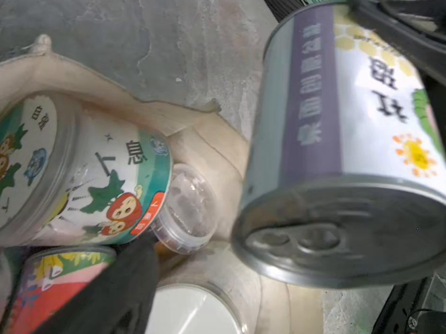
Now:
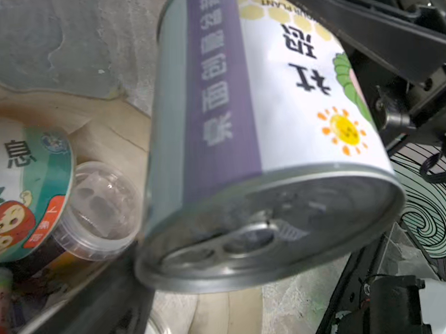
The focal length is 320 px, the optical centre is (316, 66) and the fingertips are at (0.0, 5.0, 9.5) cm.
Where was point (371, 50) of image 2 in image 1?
out of view
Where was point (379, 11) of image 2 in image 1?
out of view
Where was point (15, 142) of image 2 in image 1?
[133, 143]
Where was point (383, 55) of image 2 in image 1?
out of view
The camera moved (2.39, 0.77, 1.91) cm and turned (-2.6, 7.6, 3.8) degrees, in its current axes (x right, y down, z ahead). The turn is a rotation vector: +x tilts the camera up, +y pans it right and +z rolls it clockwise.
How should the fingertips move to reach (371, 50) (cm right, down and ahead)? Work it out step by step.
Match in image 1: out of view, so can't triangulate
Estimated depth ≈ 11.9 cm
Right of the camera = (x − centre x) × depth / focal length = (371 − 316) × 11.9 / 320 = 2.0 cm
Down from the camera = (y − centre y) × depth / focal length = (50 − 66) × 11.9 / 320 = -0.6 cm
Offset = (right, down, depth) − fingertips = (2.0, -0.6, 11.9) − (0.0, 5.0, 9.5) = (2.0, -5.6, 2.4) cm
If I closed now, would that point be between the fingertips? no
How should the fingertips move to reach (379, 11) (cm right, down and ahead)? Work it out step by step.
Match in image 1: out of view, so can't triangulate
Estimated depth ≈ 11.7 cm
Right of the camera = (x − centre x) × depth / focal length = (379 − 316) × 11.7 / 320 = 2.3 cm
Down from the camera = (y − centre y) × depth / focal length = (11 − 66) × 11.7 / 320 = -2.0 cm
Offset = (right, down, depth) − fingertips = (2.3, -2.0, 11.7) − (0.0, 5.0, 9.5) = (2.3, -7.0, 2.2) cm
If I closed now, would that point be between the fingertips? no
